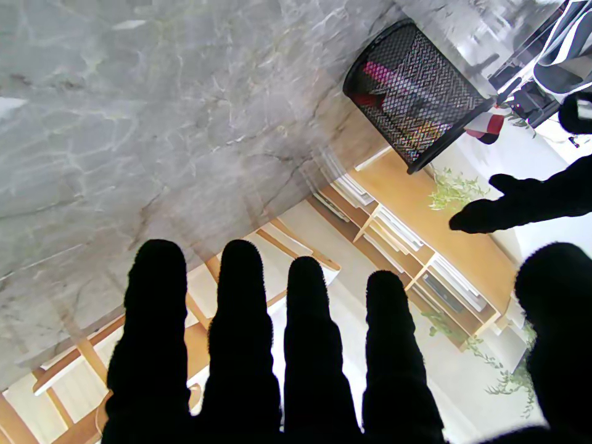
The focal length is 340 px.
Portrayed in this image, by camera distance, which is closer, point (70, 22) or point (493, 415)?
point (70, 22)

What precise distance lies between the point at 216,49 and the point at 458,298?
0.498 meters

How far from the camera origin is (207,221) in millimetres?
363

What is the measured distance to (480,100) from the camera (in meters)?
0.252

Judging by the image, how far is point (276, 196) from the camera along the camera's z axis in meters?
0.454

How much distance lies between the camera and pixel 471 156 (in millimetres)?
716

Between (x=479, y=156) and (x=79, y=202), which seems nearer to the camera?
(x=79, y=202)

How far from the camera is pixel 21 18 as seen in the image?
0.109 metres

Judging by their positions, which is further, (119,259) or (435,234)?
(435,234)

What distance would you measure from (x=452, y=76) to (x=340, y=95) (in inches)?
3.86

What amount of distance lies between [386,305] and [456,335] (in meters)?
0.429

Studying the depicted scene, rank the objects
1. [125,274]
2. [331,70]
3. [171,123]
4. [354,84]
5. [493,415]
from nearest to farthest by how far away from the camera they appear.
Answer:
[171,123] < [331,70] < [354,84] < [125,274] < [493,415]

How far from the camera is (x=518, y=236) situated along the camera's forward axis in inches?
25.34

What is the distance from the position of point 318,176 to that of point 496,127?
290 millimetres

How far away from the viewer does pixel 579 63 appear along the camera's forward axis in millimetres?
1411

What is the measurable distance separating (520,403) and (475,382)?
0.235ft

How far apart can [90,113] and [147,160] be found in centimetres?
5.5

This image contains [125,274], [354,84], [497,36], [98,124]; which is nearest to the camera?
[98,124]

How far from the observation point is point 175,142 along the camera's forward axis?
0.696 feet

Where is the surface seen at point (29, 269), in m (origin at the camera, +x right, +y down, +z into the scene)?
(-0.168, 0.030, 0.227)

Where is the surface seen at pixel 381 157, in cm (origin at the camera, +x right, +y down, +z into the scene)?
(17.5, -13.1, 67.5)

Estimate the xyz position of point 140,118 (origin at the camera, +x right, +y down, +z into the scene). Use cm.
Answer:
(-7.8, -5.2, 17.7)

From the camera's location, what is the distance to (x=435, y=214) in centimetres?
60.7
